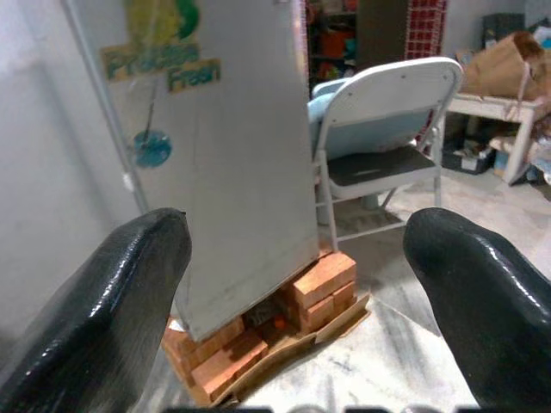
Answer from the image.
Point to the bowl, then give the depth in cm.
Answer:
I can't spot any bowl.
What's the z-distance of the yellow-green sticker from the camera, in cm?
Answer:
Around 60.0 cm.
